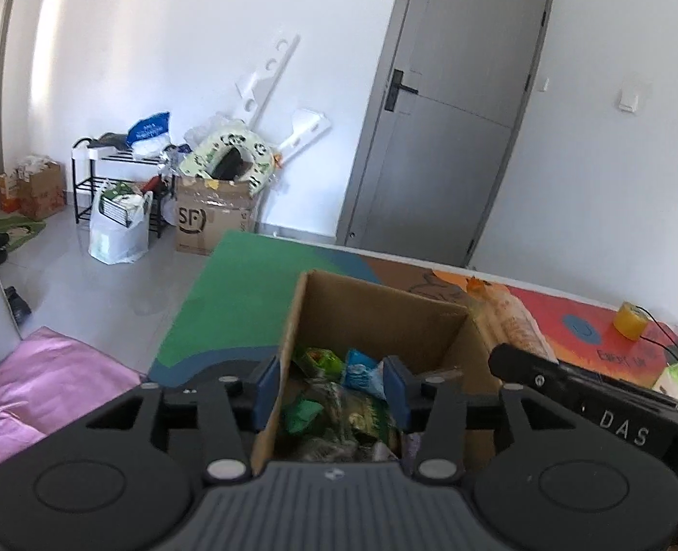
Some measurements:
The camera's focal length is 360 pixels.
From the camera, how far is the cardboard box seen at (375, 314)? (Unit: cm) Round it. 31 cm from the camera.
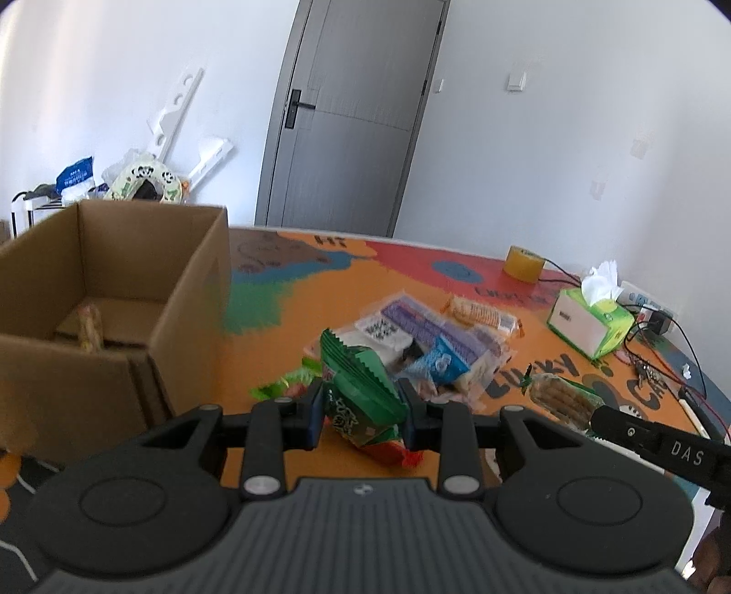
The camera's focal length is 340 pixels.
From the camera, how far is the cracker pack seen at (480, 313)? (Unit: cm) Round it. 37 cm from the camera.
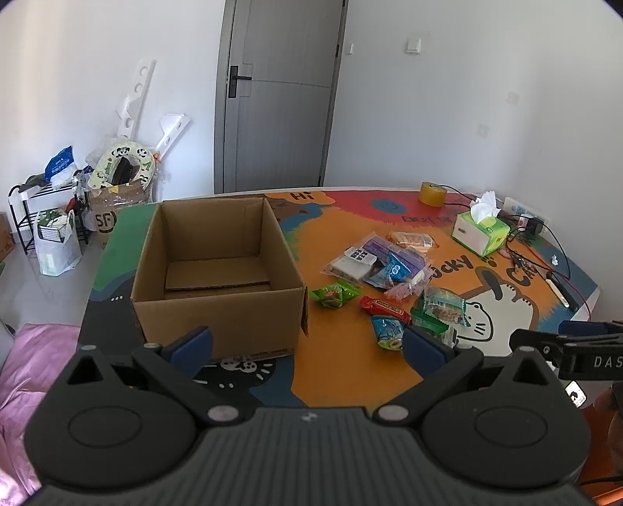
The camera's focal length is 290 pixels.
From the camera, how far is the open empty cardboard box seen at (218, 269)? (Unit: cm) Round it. 40 cm from the camera.
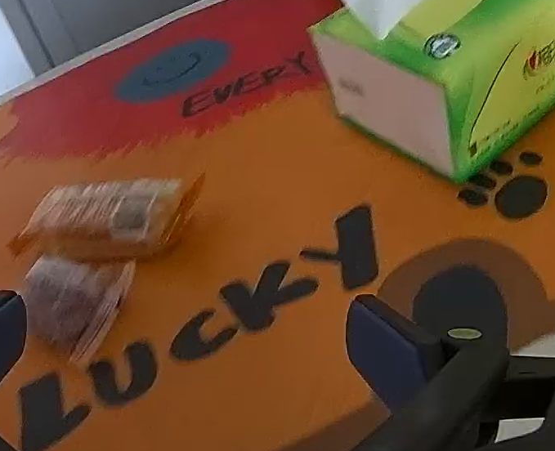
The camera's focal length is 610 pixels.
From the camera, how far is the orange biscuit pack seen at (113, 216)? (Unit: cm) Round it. 28 cm from the camera.
